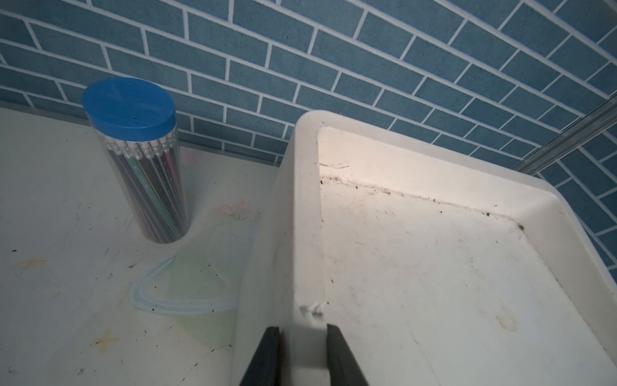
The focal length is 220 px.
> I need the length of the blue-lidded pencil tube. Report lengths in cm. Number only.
20.1
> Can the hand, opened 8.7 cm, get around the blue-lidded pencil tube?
Yes.
